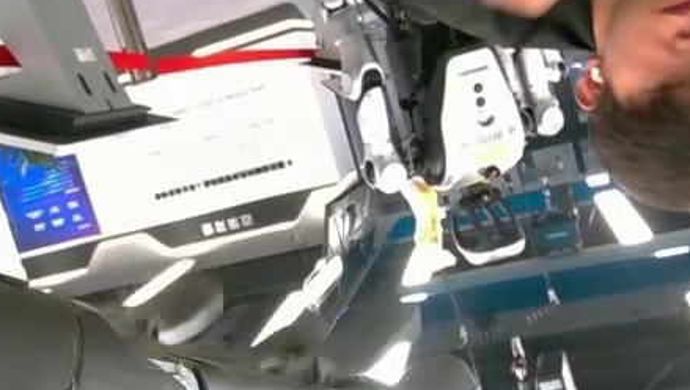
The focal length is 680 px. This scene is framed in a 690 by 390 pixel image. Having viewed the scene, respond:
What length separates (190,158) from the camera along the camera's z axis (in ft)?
21.228

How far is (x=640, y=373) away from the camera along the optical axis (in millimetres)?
3331

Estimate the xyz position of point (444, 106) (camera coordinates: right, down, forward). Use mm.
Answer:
(281, -257, 1975)

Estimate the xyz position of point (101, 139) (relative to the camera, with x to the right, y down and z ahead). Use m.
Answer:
(-0.455, -0.104, 1.232)

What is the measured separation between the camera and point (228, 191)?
6.465m

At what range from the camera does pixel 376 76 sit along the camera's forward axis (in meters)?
1.992

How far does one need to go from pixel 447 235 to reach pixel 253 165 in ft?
14.683

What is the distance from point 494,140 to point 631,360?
1.974 metres

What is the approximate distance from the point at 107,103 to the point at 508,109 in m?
1.178

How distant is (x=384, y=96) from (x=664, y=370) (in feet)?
7.187

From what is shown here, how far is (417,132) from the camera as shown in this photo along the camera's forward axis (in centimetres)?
204.9

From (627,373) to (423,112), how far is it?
2.045 m

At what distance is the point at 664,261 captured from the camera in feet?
12.786

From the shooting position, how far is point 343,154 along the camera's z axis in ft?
21.151

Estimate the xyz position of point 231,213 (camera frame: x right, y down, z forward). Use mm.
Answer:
(-1090, 170, 6439)

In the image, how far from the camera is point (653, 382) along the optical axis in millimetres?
3203

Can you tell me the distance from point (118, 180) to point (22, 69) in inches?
216.22

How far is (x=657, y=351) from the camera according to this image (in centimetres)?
344.2
